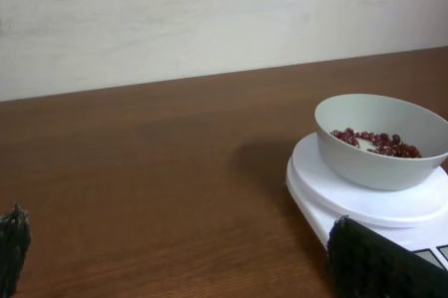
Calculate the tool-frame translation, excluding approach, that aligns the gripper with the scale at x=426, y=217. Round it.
right: 0.21 m, down: 0.12 m
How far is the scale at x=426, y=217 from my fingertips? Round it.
roughly 0.28 m
